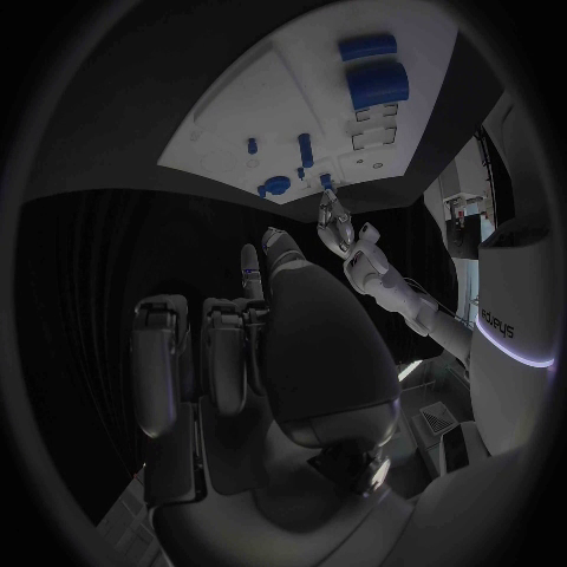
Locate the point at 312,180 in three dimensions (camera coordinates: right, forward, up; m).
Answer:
(0.086, 0.371, 0.213)

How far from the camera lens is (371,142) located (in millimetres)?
194

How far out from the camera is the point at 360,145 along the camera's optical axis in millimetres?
205

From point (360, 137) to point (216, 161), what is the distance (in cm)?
24.0

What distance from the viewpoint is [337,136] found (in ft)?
0.701

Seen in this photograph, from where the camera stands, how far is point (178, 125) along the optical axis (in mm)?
146

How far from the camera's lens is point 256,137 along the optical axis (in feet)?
0.608

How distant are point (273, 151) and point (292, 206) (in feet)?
1.306

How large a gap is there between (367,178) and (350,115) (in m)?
0.261

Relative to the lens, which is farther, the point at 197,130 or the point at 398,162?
the point at 398,162

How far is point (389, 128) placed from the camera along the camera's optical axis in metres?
0.155

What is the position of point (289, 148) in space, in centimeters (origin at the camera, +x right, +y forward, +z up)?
(1.8, 21.9, 17.4)

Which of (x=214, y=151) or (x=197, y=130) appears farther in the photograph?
(x=214, y=151)

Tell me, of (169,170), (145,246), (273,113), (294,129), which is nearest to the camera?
(273,113)

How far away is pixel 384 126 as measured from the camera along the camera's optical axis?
0.156 meters

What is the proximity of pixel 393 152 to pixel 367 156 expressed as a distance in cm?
6.1

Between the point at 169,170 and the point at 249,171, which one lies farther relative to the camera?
the point at 249,171

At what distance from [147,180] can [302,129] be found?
0.958ft

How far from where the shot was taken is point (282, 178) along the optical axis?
1.127 ft

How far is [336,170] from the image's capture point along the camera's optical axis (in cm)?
32.8

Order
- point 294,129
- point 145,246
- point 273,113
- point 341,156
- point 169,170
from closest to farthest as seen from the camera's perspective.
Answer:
point 273,113, point 294,129, point 169,170, point 341,156, point 145,246

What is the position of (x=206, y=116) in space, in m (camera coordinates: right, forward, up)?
(-0.081, 0.128, 0.150)

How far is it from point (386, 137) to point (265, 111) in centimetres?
18.9
